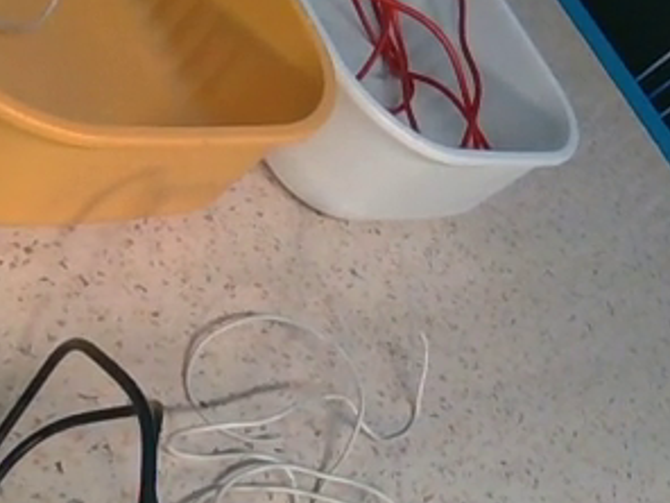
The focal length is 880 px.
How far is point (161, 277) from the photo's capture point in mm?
309

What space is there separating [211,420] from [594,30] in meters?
0.602

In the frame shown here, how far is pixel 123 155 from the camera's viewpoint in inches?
9.75

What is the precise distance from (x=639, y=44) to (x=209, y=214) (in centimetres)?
54.1

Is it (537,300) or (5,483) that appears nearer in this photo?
(5,483)

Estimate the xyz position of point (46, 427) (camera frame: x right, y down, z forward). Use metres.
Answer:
(-0.082, 0.050, 0.240)

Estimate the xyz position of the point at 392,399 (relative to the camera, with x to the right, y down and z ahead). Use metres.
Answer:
(0.022, 0.058, 0.351)

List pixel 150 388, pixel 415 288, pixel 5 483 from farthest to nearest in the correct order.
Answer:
pixel 415 288, pixel 150 388, pixel 5 483

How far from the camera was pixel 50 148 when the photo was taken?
0.760 feet

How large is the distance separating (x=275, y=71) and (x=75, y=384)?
14.6cm

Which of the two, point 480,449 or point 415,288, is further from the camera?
point 415,288

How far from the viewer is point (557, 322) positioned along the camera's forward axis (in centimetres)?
46.3

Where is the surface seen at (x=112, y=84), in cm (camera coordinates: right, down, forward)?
(-8.8, -6.6, 34.4)

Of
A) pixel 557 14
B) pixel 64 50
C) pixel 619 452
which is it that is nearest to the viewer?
pixel 64 50

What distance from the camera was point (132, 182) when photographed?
269 millimetres

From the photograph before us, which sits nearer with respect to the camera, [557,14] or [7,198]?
[7,198]

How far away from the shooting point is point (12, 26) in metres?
0.326

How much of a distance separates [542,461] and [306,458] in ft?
0.428

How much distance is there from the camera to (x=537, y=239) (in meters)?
0.501

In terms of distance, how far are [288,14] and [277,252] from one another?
91mm

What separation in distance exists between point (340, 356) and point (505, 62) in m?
0.197

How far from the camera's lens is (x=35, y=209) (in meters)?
0.262

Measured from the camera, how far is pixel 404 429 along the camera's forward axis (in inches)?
13.59
